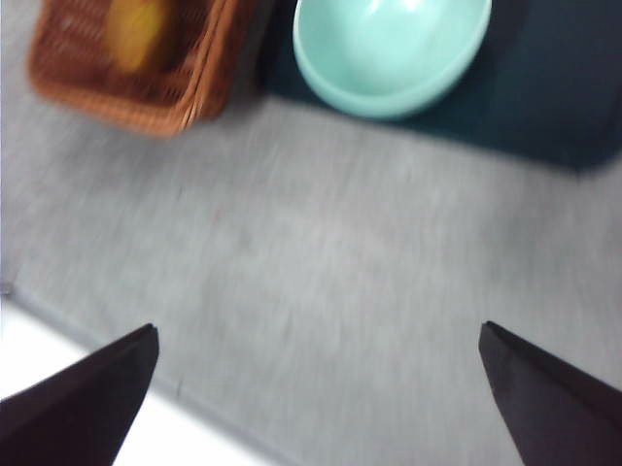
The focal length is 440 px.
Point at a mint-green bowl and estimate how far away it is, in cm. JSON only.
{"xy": [379, 58], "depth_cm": 31.6}
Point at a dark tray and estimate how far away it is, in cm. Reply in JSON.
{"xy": [538, 96], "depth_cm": 27.9}
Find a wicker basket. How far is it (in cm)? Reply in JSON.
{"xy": [72, 72], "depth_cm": 38.5}
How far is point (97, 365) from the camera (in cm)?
9.7
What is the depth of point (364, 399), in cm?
30.4
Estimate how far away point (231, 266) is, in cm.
35.1
